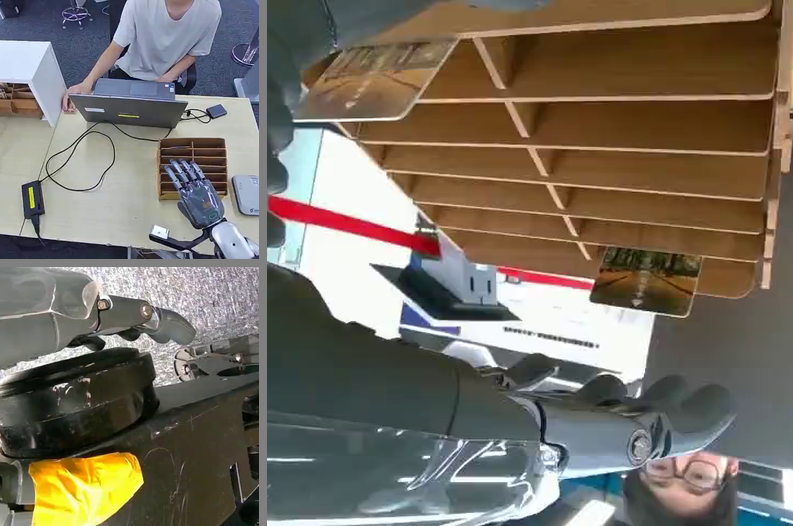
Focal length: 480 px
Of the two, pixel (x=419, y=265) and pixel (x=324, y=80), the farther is pixel (x=419, y=265).
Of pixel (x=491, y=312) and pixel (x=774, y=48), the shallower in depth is pixel (x=774, y=48).
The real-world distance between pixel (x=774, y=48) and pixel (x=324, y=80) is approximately 6.3 in.
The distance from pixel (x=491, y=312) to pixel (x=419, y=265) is 10.3 in.
